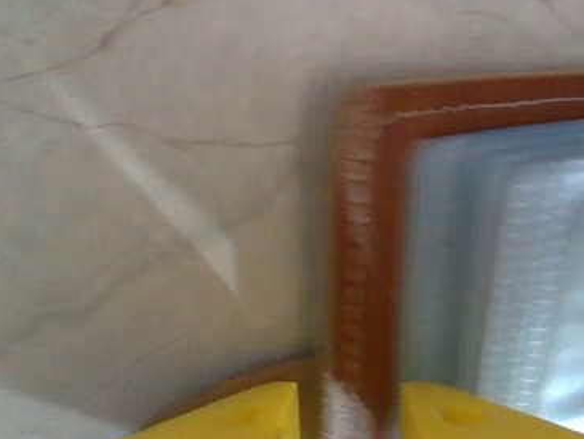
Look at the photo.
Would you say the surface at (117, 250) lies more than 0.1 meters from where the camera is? No
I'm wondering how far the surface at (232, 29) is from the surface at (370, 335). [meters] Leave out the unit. 0.045
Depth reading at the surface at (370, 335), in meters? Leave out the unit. 0.088
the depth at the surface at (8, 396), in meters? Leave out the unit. 0.086
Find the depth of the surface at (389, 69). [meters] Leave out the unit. 0.079
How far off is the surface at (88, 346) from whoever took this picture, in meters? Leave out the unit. 0.086
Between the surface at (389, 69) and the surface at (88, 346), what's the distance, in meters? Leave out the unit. 0.053
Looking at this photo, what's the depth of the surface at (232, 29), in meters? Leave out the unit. 0.072
